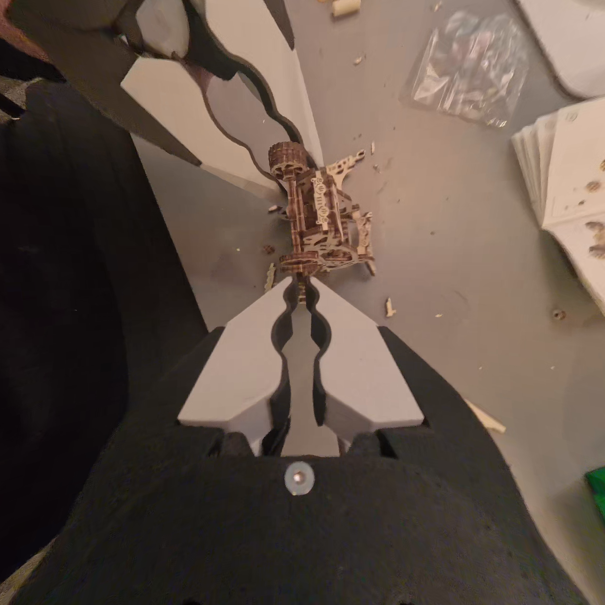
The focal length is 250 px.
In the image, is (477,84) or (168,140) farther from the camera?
(477,84)

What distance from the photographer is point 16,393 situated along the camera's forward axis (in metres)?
0.159

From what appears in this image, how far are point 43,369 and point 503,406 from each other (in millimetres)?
358

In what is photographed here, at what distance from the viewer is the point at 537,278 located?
22.3 centimetres

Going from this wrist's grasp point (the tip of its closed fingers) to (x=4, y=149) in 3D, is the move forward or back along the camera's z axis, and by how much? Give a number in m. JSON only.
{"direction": "forward", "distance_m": 0.098}

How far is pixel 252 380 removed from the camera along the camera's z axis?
7.4 centimetres

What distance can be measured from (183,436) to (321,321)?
5.9cm

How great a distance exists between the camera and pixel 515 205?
22.8 cm

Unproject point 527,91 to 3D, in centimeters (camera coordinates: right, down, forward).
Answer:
(20.7, -19.4, 23.3)

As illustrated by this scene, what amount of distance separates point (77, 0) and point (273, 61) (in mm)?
73

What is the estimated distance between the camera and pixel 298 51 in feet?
0.823

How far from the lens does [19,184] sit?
0.232m

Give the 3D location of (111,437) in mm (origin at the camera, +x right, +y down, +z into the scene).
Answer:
(-166, 117, 220)

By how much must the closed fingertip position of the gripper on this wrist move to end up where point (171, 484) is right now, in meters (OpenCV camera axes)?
(-0.025, 0.049, -0.104)

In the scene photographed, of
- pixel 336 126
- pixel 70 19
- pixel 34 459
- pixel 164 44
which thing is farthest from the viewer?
pixel 336 126

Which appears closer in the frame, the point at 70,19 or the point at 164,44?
the point at 70,19

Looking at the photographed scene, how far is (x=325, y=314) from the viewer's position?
10.1 centimetres

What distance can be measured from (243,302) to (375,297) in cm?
12.3

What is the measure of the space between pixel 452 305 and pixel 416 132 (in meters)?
0.165

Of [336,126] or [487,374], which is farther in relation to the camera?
[336,126]

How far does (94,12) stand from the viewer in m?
0.092

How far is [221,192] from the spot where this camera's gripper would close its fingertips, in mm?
157

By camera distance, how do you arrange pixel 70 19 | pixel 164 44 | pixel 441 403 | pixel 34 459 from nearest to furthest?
1. pixel 441 403
2. pixel 70 19
3. pixel 164 44
4. pixel 34 459

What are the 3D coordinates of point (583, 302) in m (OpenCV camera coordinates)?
(0.243, 0.000, 0.219)

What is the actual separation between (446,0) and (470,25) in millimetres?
45

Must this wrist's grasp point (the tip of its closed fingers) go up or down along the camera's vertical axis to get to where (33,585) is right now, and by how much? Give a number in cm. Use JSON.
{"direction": "down", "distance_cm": 6.0}

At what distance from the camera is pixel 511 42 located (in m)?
0.220
